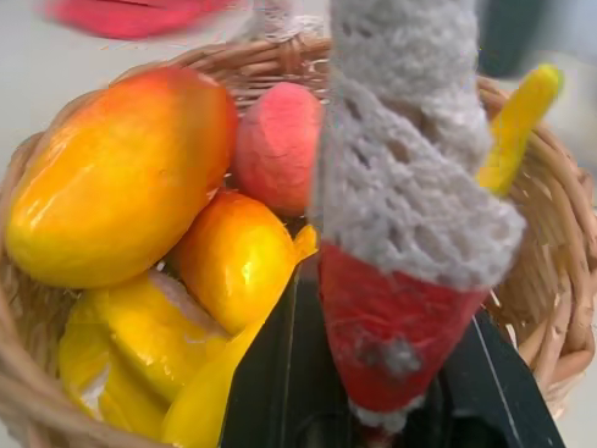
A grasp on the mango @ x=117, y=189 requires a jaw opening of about 5 centimeters.
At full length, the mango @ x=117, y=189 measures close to 9 centimeters.
